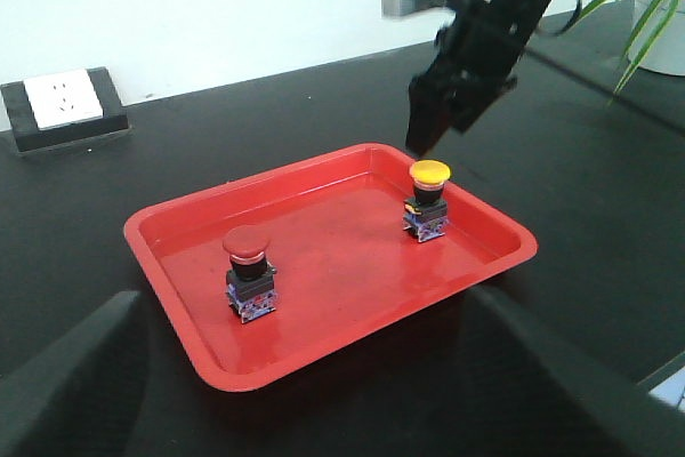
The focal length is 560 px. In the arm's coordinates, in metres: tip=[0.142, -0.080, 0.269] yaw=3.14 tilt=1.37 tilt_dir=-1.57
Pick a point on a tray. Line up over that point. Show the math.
Tray: at (354, 273)
Spot straight below the gripper: below the picture
Gap right in the picture ≈ 0.047 m
Gap up in the picture ≈ 0.314 m
Picture right, in the arm's axes = (cos(yaw), sin(yaw)) = (cos(3.14), sin(3.14)) = (-1.000, 0.002)
Picture up, in the arm's axes = (-sin(yaw), cos(yaw)) = (-0.002, -1.000)
Move = gap right * picture right + gap up * picture up = 0.047 * (-1.000, 0.002) + 0.314 * (-0.002, -1.000) = (-0.048, -0.314) m
New position = tip + move = (0.142, -0.080) + (-0.048, -0.314) = (0.094, -0.394) m
Distance to move = sqrt((-0.048)^2 + (-0.314)^2) = 0.318 m
Already lined up (within 0.02 m)? 0.318 >= 0.02, so no
